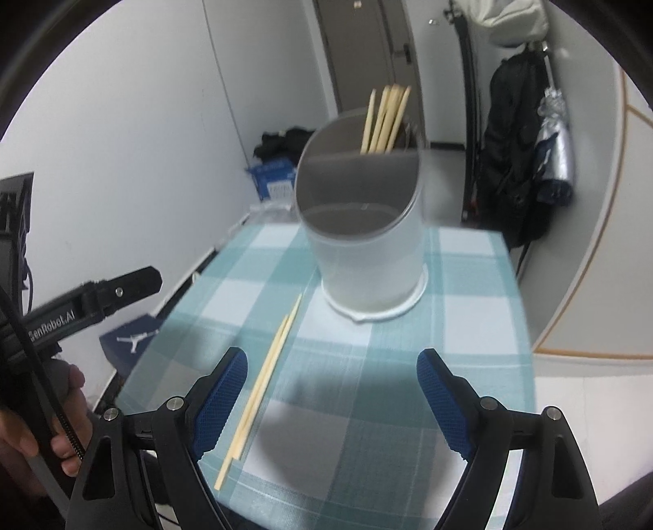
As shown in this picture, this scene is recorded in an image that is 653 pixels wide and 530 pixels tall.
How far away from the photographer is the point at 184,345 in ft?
0.85

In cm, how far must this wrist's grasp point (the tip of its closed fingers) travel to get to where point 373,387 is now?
8.9

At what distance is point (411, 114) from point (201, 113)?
1861mm

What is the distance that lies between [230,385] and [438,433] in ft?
0.51

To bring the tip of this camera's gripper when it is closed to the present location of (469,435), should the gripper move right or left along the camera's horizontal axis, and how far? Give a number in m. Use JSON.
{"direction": "right", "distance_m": 0.039}

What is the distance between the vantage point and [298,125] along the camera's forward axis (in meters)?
1.64

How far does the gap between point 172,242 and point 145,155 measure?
1.285ft

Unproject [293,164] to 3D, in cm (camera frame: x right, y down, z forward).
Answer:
(-20.9, -61.3, 119.4)

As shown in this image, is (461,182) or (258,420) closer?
(258,420)

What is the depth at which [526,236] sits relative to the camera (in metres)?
0.42

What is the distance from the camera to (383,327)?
0.772ft

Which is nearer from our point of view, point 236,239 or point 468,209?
point 236,239

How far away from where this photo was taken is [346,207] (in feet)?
0.63

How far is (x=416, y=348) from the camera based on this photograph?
21.2 centimetres

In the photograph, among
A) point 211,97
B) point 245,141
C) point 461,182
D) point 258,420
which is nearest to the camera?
point 258,420

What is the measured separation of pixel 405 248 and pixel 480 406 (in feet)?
0.46

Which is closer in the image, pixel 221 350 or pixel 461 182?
pixel 221 350

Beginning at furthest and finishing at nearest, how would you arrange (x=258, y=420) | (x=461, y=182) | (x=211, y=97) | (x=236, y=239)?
(x=461, y=182), (x=211, y=97), (x=236, y=239), (x=258, y=420)

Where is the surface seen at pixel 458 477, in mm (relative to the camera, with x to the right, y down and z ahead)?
(89, 140, 124)

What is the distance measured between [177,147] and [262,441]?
1125mm

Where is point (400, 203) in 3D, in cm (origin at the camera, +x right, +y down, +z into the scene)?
(5.7, -6.7, 20.2)

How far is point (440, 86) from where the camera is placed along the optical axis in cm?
156.4

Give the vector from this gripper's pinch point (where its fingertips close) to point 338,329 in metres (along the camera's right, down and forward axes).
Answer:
(0.003, 0.009, 0.115)

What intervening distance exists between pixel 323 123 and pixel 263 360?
2388 mm

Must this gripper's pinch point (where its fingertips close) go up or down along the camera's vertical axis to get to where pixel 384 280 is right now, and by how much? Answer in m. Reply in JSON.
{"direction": "up", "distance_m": 0.039}

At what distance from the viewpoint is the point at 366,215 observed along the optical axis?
0.18 meters

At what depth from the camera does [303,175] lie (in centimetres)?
20.7
